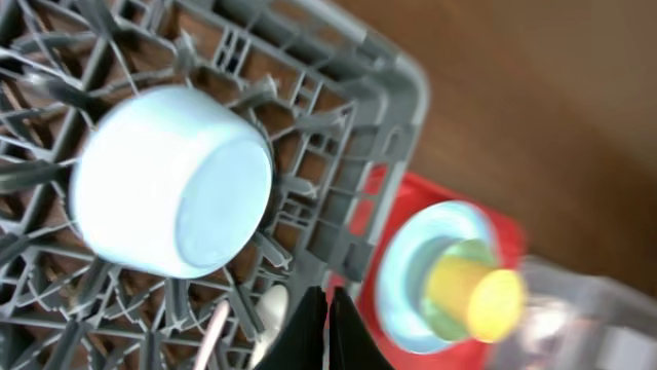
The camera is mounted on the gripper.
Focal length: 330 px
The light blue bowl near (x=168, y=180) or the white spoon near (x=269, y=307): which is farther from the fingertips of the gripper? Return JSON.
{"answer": "white spoon"}

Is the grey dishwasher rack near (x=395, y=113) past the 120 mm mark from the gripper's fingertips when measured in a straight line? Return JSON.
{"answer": true}

